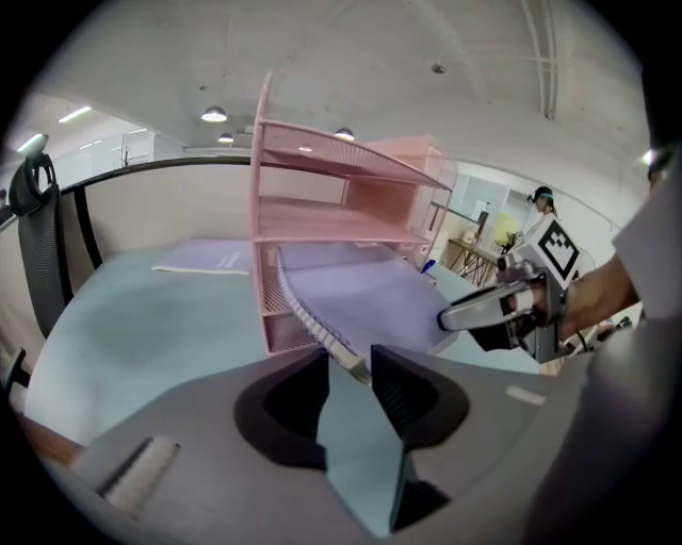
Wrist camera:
[request] How far away from the viewer does the organizer @ (319, 180) sit, in cm? Roughly is fine. Leave out the unit.
[reply] 43
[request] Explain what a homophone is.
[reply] A homophone is a word that sounds the same as another word but has a different meaning, and often a different spelling.
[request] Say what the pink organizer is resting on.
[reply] The pale blue tabletop
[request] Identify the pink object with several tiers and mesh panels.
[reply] It is a pink desktop organizer with shelves.
[request] What's the distance to the surface at (197, 276) from the camera position, in cm? Roughly is fine. Leave out the unit.
[reply] 28
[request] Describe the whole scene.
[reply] A gripper holds a light purple book or notebook by a pink shelf organizer on a pale blue table. Another gripper with a black-and-white square marker is at the right, with a person's arm behind it. The background is an office-like room with hanging lamps, an office chair and a person standing further away.
